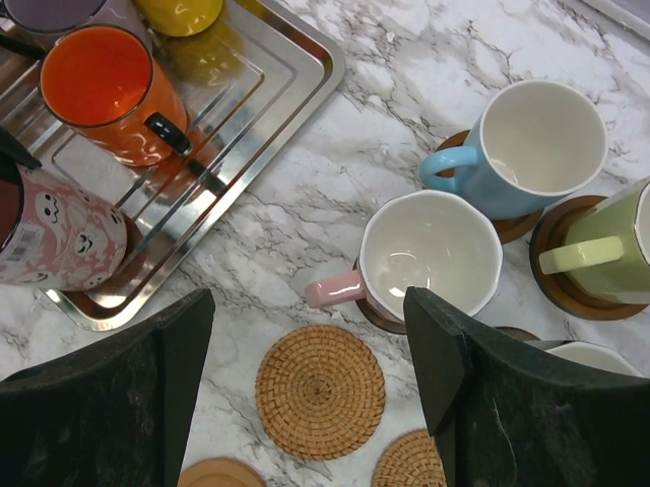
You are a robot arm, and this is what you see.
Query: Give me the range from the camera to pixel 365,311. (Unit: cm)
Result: approx. 33.9 centimeters
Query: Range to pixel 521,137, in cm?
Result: approx. 30.6 centimeters
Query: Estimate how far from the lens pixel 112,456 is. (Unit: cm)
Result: approx. 7.6 centimeters
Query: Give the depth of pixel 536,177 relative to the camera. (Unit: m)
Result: approx. 0.315 meters
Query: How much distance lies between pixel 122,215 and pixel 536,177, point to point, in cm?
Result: approx. 35.7 centimeters
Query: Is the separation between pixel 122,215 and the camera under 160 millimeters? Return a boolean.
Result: false
